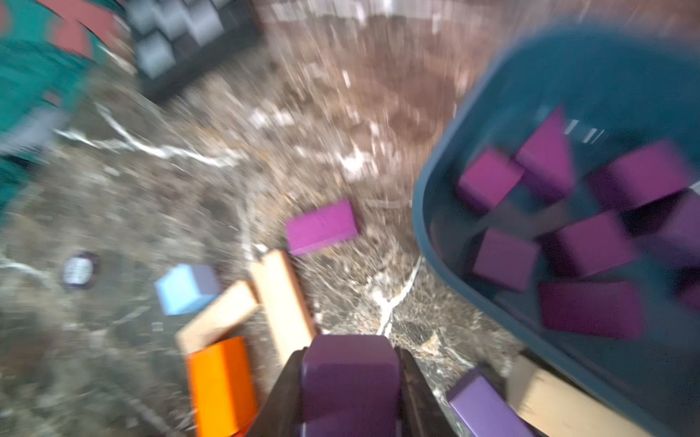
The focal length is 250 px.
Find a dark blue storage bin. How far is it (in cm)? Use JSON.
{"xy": [420, 212], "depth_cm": 13.8}
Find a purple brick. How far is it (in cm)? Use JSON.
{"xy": [350, 382], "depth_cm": 7.9}
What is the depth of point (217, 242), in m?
0.239
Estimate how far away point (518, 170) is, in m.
0.174
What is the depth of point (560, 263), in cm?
16.3
